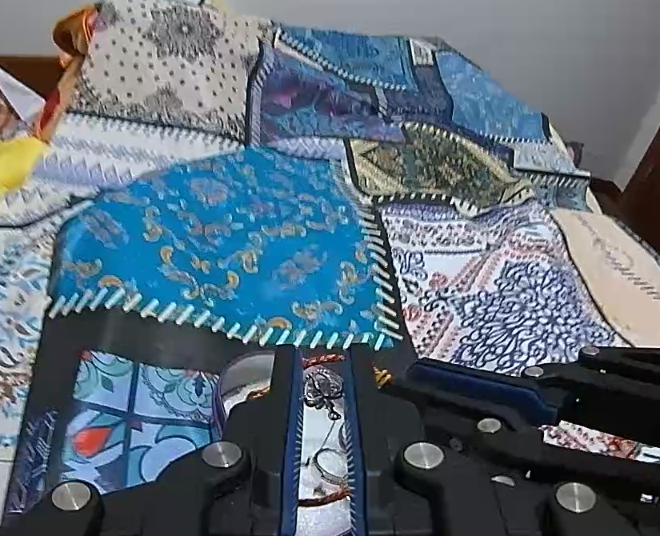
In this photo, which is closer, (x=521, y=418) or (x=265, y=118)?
(x=521, y=418)

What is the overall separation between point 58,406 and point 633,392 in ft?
0.79

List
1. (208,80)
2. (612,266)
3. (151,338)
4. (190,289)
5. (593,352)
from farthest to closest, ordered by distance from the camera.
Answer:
(208,80) → (612,266) → (190,289) → (151,338) → (593,352)

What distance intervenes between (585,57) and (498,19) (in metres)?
0.46

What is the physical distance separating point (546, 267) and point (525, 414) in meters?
0.22

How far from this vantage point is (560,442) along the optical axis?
22.8 centimetres

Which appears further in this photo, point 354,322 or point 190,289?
point 354,322

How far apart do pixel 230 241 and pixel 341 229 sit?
8.8 centimetres

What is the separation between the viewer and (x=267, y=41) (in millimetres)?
663

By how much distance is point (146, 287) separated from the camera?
265 millimetres

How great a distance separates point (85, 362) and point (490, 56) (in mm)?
1742

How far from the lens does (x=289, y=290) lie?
0.32m

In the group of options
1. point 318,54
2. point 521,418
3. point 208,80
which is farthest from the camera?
point 318,54

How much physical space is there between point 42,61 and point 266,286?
764mm

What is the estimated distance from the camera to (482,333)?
11.77 inches

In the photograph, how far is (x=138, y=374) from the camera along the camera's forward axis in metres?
0.23

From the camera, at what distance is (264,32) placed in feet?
2.18

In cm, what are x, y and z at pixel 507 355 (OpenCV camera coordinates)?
(10.2, 5.1, 26.9)

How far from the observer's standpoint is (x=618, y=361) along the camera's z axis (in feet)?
0.50

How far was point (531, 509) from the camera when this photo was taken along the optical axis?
0.07m

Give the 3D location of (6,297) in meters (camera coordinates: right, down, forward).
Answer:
(-0.185, 0.020, 0.238)

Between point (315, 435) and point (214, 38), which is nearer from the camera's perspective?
point (315, 435)

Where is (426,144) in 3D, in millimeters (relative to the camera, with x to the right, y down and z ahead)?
(114, -145, 560)
